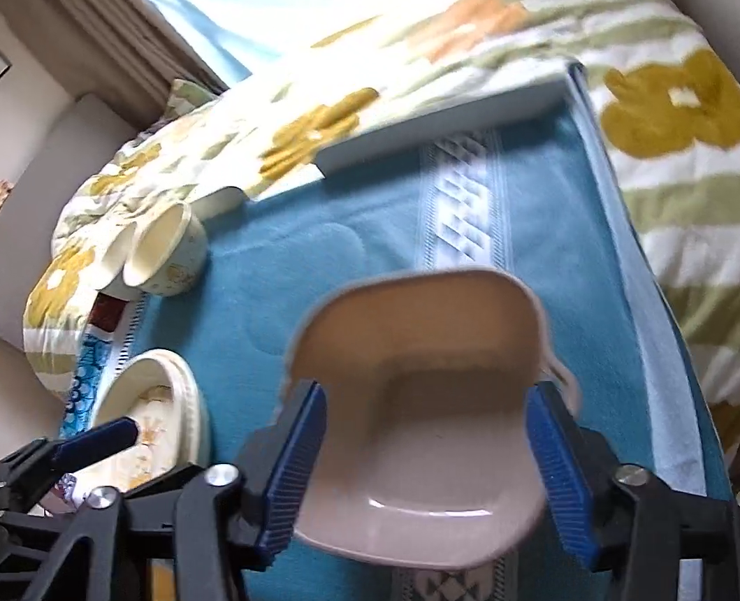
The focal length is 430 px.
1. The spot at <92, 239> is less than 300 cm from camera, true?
Yes
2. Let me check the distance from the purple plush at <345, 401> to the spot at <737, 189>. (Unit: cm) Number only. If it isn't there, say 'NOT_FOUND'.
NOT_FOUND
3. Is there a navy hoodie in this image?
No
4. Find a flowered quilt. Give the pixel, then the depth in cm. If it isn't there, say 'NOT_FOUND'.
<667, 112>, 45.4 cm
